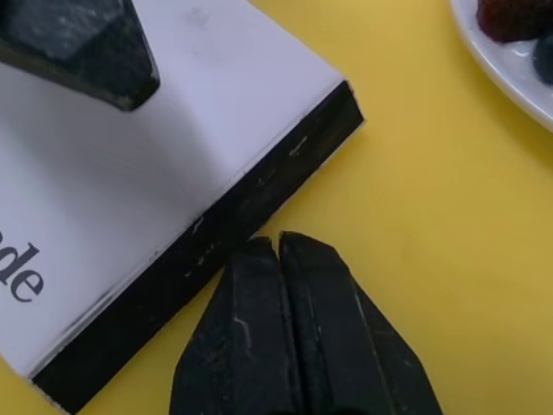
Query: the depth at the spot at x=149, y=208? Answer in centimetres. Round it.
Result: The spot at x=149, y=208 appears at a camera distance of 9 cm.
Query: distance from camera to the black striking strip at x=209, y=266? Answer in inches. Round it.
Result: The black striking strip at x=209, y=266 is at a depth of 4 in.
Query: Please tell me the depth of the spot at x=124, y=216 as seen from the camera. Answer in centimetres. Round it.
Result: The spot at x=124, y=216 appears at a camera distance of 9 cm.
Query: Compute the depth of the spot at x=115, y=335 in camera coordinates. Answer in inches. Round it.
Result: In this image, the depth of the spot at x=115, y=335 is roughly 3 in.
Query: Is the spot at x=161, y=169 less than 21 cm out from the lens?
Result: yes
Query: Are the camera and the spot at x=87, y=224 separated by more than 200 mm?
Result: no
